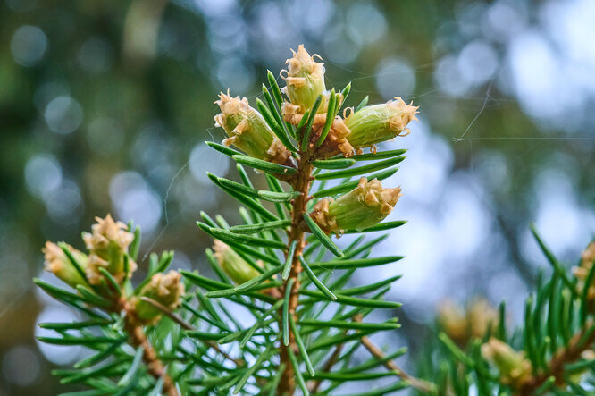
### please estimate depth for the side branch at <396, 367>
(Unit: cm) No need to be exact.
15 cm.

